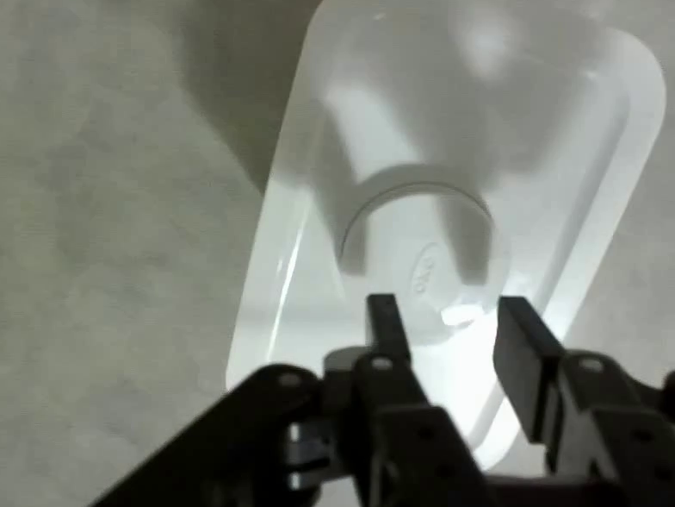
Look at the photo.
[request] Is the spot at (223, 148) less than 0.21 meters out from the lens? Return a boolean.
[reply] false
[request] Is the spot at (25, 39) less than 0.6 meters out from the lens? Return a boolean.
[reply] true
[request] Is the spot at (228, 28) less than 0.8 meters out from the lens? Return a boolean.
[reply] true
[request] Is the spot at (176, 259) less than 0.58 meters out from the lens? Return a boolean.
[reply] true
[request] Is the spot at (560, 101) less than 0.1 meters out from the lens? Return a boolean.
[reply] false
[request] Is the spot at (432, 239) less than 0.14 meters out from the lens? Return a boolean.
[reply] false
